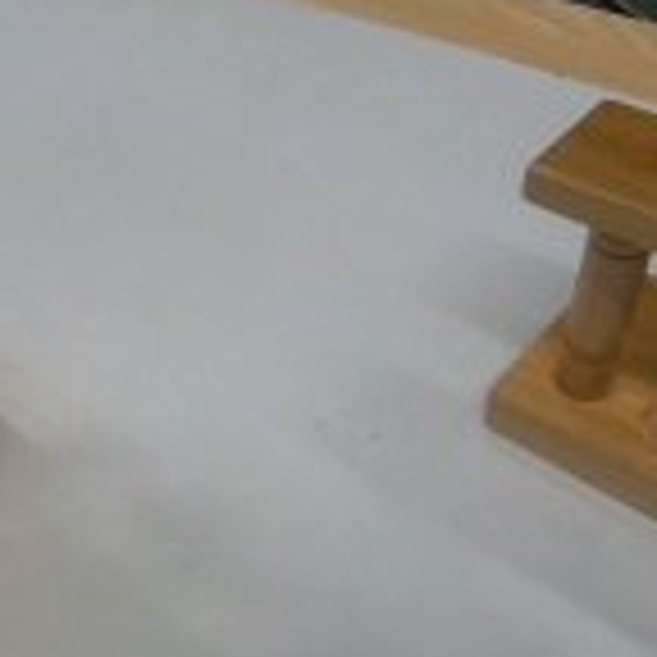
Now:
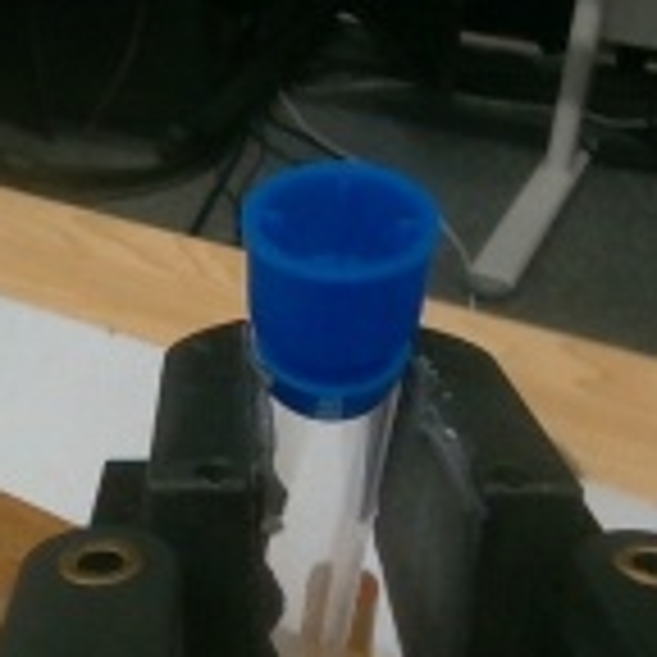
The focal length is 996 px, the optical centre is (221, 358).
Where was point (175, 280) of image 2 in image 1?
[596, 46]
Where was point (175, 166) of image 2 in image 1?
hidden
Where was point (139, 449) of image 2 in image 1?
hidden
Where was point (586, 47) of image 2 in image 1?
out of view
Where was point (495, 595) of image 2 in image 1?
on the gripper
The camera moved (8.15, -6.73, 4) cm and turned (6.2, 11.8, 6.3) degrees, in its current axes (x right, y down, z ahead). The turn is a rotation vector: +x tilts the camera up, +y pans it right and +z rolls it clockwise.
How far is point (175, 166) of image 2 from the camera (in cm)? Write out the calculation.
Same point in image 1: hidden, so can't triangulate
Estimated depth ≈ 172.5 cm
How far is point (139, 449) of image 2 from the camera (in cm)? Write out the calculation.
Same point in image 1: hidden, so can't triangulate
Estimated depth ≈ 33.2 cm
